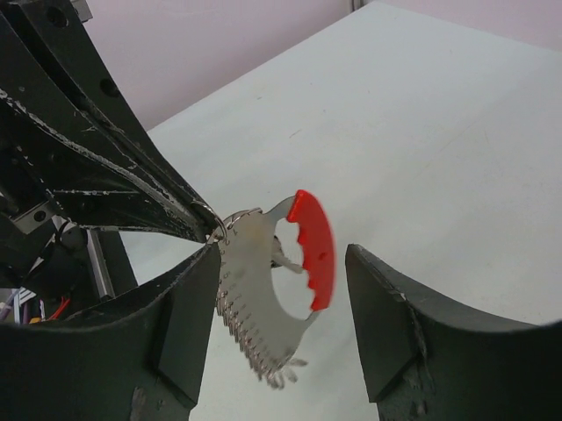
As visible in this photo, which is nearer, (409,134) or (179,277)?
(179,277)

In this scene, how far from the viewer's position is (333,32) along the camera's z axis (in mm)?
723

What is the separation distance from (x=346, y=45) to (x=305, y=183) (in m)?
0.365

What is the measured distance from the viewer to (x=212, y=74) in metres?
0.729

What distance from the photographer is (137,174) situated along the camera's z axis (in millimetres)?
153

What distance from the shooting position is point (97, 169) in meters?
0.160

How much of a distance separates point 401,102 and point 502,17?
23.4 cm

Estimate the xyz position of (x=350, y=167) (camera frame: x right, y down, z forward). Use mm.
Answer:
(91, -62, 478)

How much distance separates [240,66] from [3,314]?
0.616 m

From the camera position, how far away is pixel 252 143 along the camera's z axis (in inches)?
22.20

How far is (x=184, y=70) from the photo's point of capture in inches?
27.36

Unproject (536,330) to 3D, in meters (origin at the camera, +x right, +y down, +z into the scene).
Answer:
(0.030, 0.014, 0.041)

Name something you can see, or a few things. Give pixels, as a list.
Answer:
- keyring (263, 298)

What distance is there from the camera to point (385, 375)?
90 mm

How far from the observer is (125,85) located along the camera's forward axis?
2.142 ft

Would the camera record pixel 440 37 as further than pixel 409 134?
Yes

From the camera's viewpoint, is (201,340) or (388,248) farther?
(388,248)

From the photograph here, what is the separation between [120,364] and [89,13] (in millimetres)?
183
